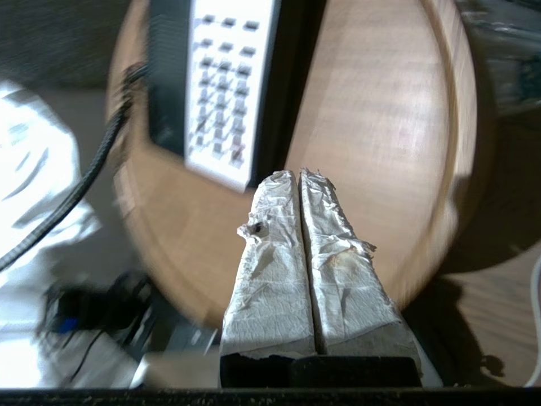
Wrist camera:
Which has more distance from the camera: pixel [16, 28] or the keys at [221, 96]?
pixel [16, 28]
What's the depth of pixel [439, 120] in this frame?
0.235 metres
Give me the range from the camera to pixel [198, 124].
0.320 metres
Depth to pixel [540, 140], please.
0.674 metres
